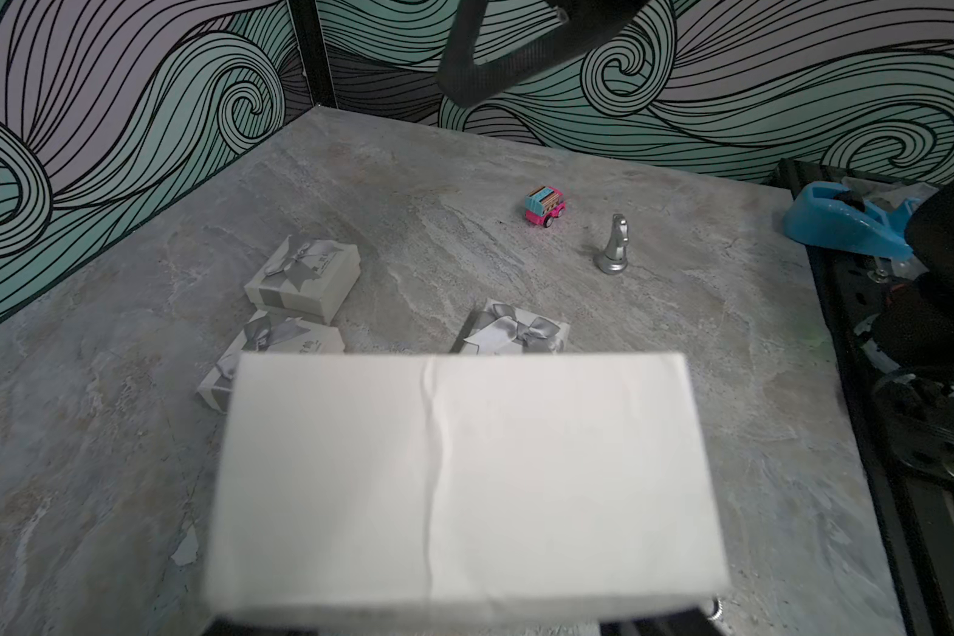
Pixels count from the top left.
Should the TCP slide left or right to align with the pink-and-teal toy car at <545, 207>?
right
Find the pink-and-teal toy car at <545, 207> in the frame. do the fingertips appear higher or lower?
lower
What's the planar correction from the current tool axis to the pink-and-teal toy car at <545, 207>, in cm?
right 9.5 centimetres; down 4.3 centimetres
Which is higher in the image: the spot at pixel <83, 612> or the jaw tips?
the jaw tips
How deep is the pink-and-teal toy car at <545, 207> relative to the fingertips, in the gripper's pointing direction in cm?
37.4 centimetres
